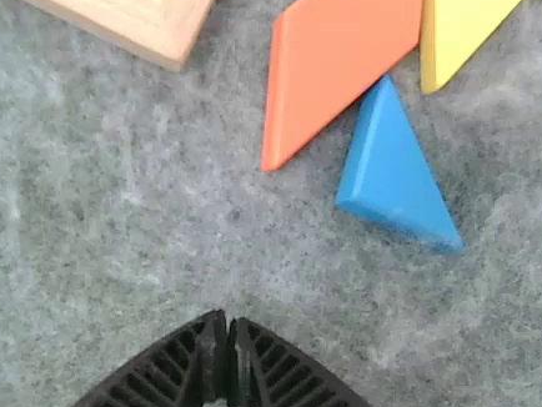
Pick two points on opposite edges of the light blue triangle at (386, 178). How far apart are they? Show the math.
True span ≈ 2.4 cm
Opposite edges: (335, 200), (426, 161)
Apparent span = sqrt((426 - 335)^2 + (200 - 161)^2) = 99 px
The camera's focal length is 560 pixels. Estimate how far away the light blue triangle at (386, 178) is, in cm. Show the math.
Depth = focal length * true span / apparent span = 560 * 2.4 / 99 = 13.6 cm
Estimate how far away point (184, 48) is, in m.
0.120
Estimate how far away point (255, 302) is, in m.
0.133
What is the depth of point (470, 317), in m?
0.147
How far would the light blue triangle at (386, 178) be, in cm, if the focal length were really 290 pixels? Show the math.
Depth = focal length * true span / apparent span = 290 * 2.4 / 99 = 7.0 cm
